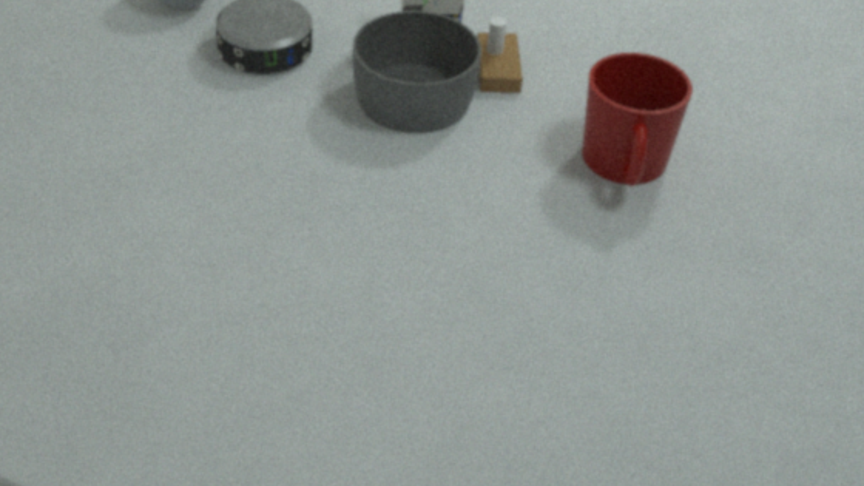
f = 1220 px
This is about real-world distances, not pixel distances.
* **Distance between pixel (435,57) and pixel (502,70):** 6 centimetres
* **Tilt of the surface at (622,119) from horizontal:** 86°
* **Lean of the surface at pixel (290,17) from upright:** 90°
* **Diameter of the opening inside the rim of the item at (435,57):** 10 centimetres
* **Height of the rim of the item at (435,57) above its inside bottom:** 5 centimetres
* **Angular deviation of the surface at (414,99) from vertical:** 2°
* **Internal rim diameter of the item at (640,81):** 7 centimetres
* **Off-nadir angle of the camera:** 46°
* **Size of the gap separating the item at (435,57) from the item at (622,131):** 9 centimetres
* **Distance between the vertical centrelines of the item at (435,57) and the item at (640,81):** 18 centimetres
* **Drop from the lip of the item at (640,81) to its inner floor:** 7 centimetres
